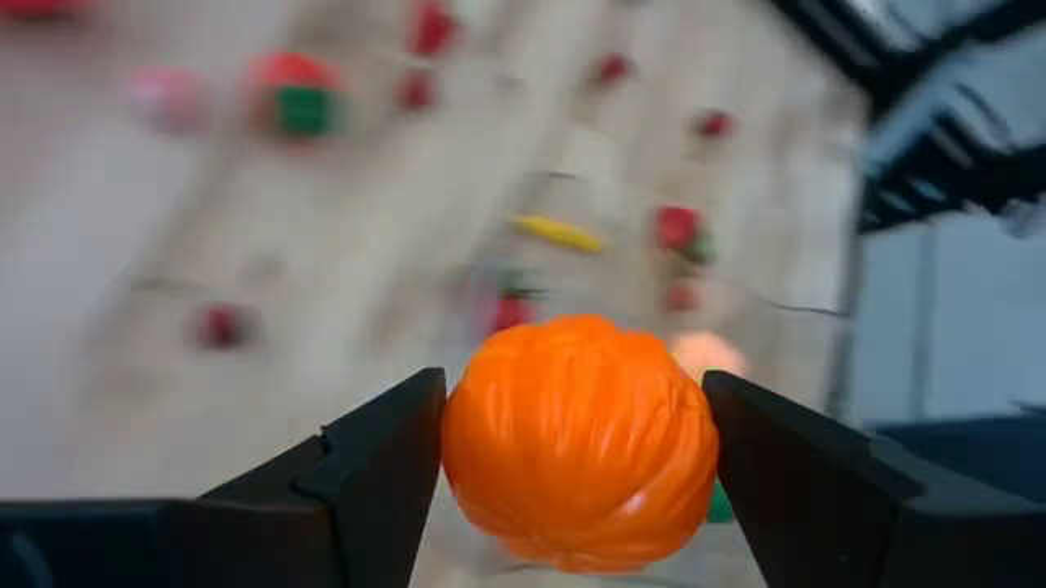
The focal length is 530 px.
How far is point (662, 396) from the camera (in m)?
0.093
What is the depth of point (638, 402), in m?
0.091
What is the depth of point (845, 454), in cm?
6.9
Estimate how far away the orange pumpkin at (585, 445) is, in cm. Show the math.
Real size ≈ 4.9 cm
Endpoints: (447, 404), (713, 483)
Size in pixels = √((713 - 447)² + (483 - 404)²) = 277 px
Distance = focal length × real size / size in pixels = 530 × 4.9 / 277 = 9.4 cm
